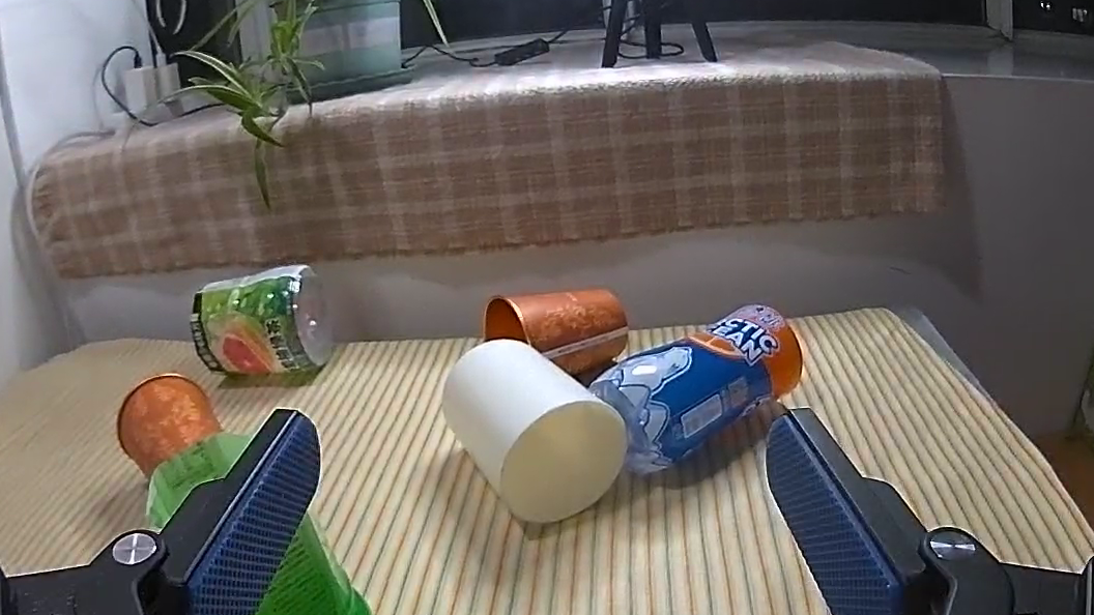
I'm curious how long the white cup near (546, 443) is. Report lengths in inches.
About 4.2 in, I think.
